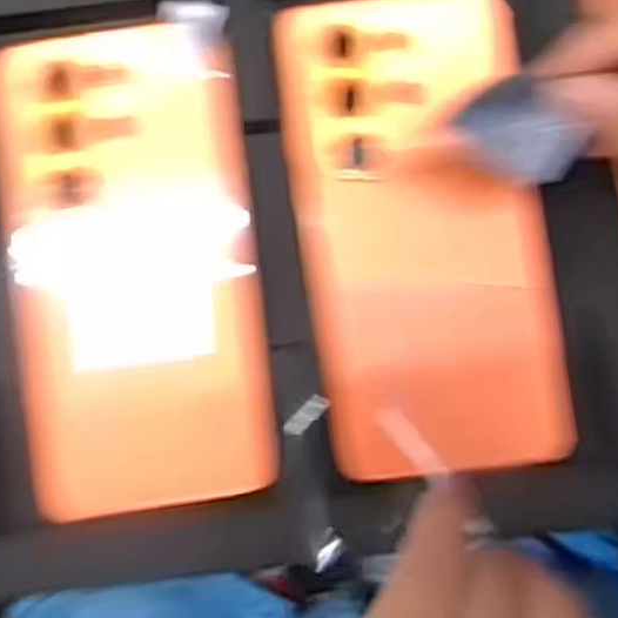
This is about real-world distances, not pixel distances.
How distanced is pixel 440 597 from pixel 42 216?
19.0 centimetres

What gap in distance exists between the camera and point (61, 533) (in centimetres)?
32.6

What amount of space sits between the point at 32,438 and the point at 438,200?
0.539 feet

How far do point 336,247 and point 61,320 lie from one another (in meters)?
0.101

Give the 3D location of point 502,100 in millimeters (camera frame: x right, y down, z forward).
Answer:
(57, -62, 264)

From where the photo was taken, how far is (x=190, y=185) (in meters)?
0.328

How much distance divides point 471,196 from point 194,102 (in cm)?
10.6

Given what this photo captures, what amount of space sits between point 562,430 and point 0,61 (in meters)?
0.239

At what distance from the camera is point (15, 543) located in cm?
32.3

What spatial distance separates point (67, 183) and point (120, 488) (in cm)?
10.8

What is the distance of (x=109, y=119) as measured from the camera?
326 millimetres

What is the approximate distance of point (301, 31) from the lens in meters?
0.322

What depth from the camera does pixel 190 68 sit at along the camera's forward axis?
0.321m

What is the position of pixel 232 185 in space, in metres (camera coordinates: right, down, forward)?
(-0.028, -0.045, 0.328)

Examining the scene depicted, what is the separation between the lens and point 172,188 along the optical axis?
329 mm

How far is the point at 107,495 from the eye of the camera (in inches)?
12.78

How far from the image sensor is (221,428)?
326 mm

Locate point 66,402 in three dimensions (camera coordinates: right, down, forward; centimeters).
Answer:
(-8.4, 3.1, 32.2)
